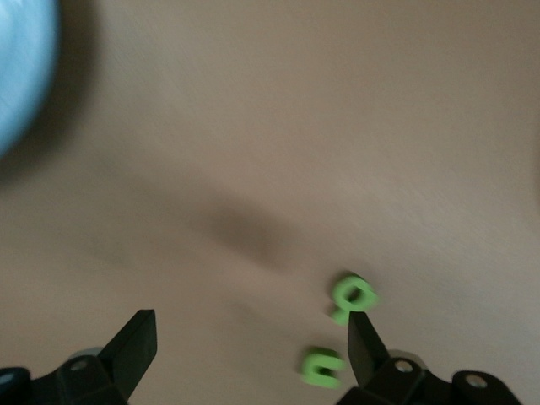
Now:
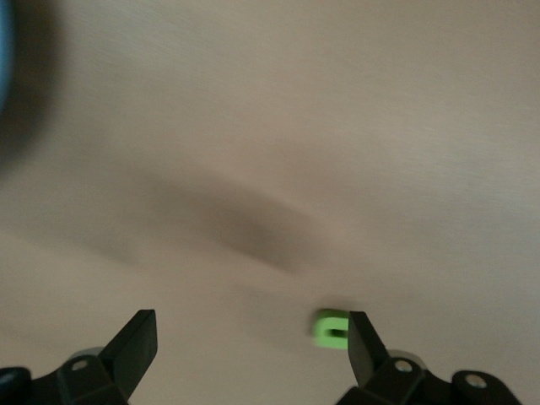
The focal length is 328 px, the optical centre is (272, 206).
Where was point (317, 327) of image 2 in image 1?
[307, 364]
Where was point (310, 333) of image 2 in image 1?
[300, 370]
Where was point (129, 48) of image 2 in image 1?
[172, 90]
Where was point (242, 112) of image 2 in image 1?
[265, 158]
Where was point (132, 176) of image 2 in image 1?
[153, 203]
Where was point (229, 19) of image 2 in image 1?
[265, 79]
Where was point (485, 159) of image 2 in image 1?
[465, 222]
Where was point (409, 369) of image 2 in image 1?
on the gripper
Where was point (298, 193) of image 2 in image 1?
[305, 235]
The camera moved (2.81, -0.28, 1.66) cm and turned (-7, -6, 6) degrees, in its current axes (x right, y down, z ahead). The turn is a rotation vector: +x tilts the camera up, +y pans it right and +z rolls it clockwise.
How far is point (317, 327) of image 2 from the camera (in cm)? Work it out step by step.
In image 1: (307, 364)
Lens distortion: small
Corrected for the turn = (307, 364) rotated by (7, 6, -6) degrees = (354, 314)
Parallax in x = 354 - 317 = 37 px
Pixels from centre = 354 - 272 = 82 px
Depth = (focal length · move right - pixels from centre · move ahead) / parallax = (328 · 2.81 - 82 · 1.66) / 37 = (921.68 - 136.12) / 37 = 785.56 / 37 = 21.2 cm
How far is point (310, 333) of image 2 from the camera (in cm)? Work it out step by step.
In image 1: (300, 370)
Lens distortion: small
Corrected for the turn = (300, 370) rotated by (7, 6, -6) degrees = (347, 319)
Parallax in x = 347 - 310 = 37 px
Pixels from centre = 347 - 272 = 75 px
Depth = (focal length · move right - pixels from centre · move ahead) / parallax = (328 · 2.81 - 75 · 1.66) / 37 = (921.68 - 124.5) / 37 = 797.18 / 37 = 21.5 cm
